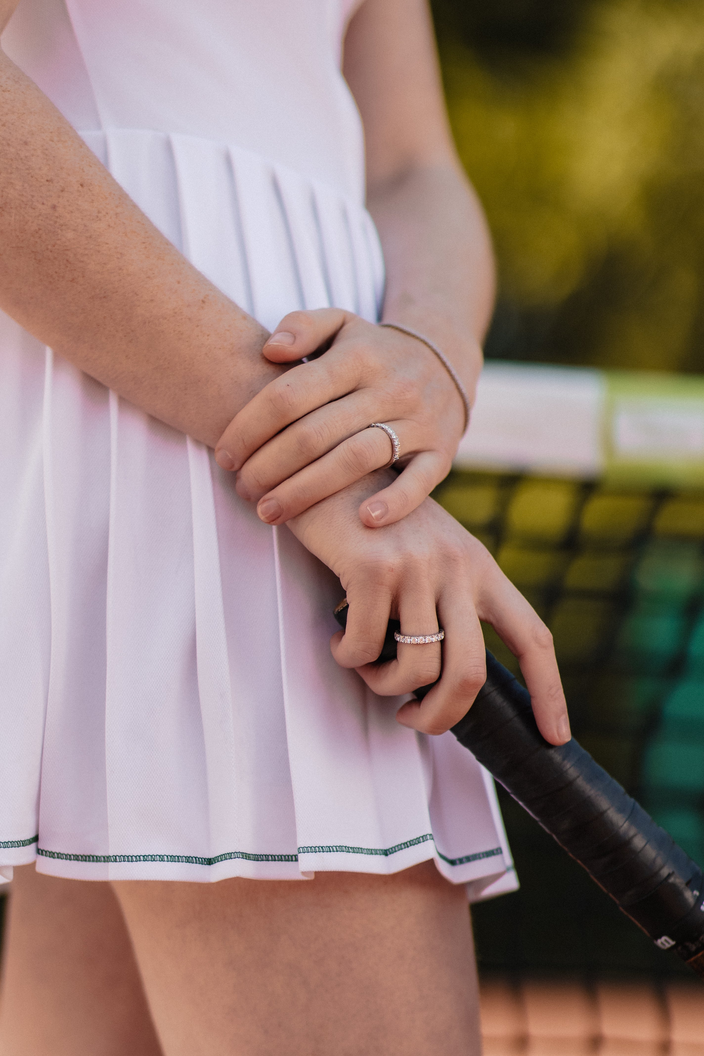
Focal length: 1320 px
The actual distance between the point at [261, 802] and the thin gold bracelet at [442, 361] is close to 8.6 in.
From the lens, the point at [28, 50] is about 24.4 in away.
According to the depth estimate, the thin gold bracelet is 24.3 in from the camera.
